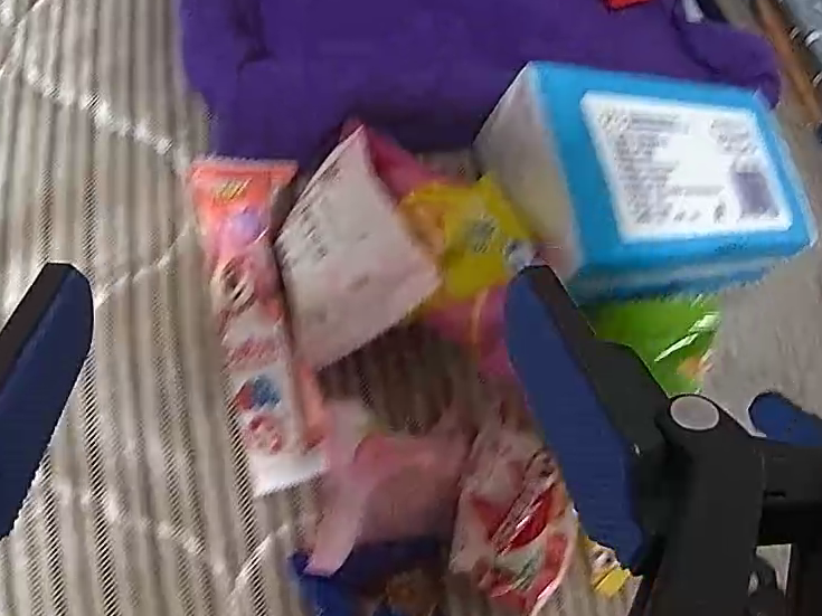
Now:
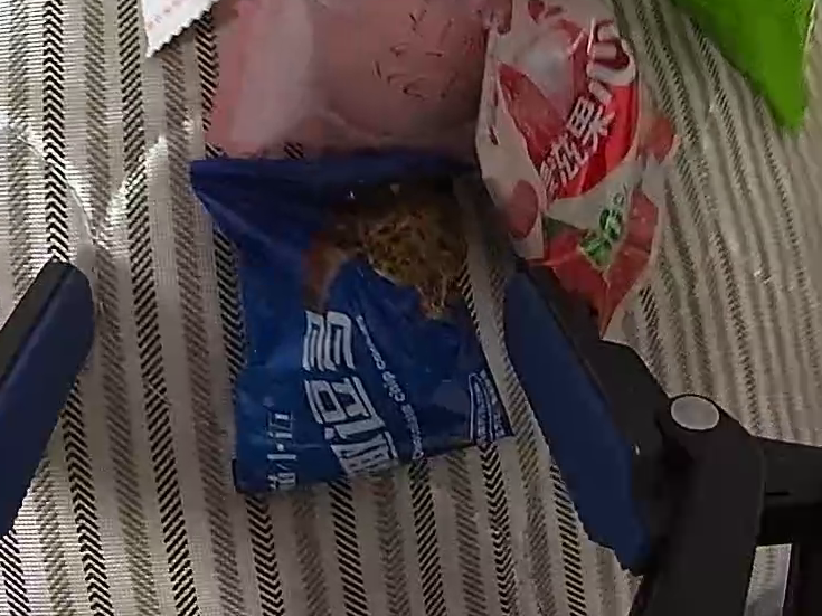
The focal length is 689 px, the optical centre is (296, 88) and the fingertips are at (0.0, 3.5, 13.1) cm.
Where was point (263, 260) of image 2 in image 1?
[332, 608]
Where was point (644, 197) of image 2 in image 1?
[559, 537]
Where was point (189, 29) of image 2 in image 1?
[285, 488]
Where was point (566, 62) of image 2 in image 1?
[510, 482]
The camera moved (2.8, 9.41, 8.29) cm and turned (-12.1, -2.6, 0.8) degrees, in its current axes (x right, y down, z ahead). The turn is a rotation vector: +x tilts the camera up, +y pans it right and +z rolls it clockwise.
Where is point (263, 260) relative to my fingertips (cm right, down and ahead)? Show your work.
Match in image 1: (332, 608)
Lens distortion: too large to triangulate
Estimated depth ≈ 12.0 cm
Right of the camera = (x - centre x) × depth / focal length = (263 - 296) × 12.0 / 689 = -0.6 cm
Down from the camera = (y - centre y) × depth / focal length = (260 - 88) × 12.0 / 689 = 3.0 cm
Offset = (right, down, depth) - fingertips = (-0.6, 3.0, 12.0) - (0.0, 3.5, 13.1) = (-0.6, -0.5, -1.1) cm
Is that point where the fingertips would close? yes
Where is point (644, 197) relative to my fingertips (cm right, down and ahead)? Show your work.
Match in image 1: (559, 537)
Lens distortion: too large to triangulate
Estimated depth ≈ 14.4 cm
Right of the camera ≈ 8.1 cm
Down from the camera ≈ 2.5 cm
Offset = (right, down, depth) - fingertips = (8.1, 2.5, 14.4) - (0.0, 3.5, 13.1) = (8.1, -1.0, 1.3) cm
Is that point where the fingertips would close? no
